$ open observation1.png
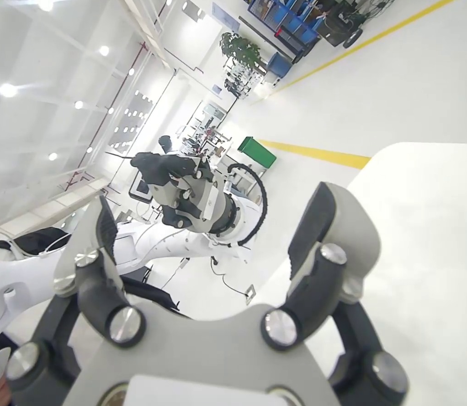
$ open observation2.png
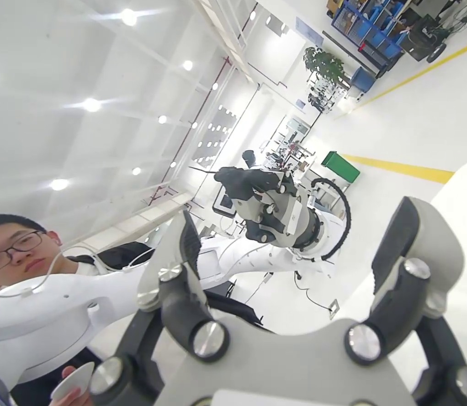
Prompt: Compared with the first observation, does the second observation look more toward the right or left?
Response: left

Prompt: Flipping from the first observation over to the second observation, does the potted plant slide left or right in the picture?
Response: right

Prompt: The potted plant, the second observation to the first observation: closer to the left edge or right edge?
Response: left edge

